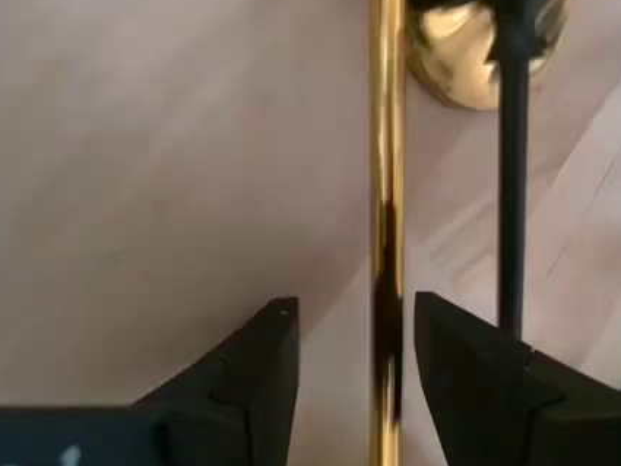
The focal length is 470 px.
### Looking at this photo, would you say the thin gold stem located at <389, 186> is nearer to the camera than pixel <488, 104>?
Yes

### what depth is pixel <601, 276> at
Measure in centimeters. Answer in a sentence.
The depth of pixel <601, 276> is 19.3 centimeters.

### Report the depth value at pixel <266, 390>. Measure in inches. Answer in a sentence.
The camera sees pixel <266, 390> at a depth of 2.7 inches.

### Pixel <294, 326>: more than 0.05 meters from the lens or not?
Yes

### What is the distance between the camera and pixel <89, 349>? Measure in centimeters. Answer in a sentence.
The depth of pixel <89, 349> is 8.7 centimeters.

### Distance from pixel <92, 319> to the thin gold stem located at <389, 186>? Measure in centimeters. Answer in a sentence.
The vector from the thin gold stem located at <389, 186> to pixel <92, 319> has a length of 6.3 centimeters.

